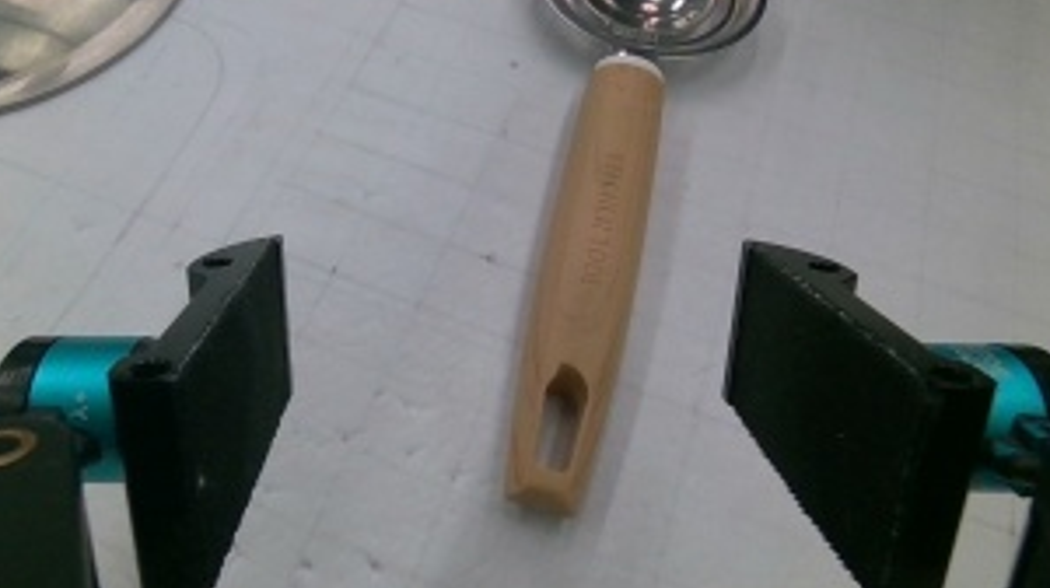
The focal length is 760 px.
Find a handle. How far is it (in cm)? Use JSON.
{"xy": [600, 211], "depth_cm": 18.8}
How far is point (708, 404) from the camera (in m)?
0.183
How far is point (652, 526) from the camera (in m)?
0.168
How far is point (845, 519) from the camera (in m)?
0.080
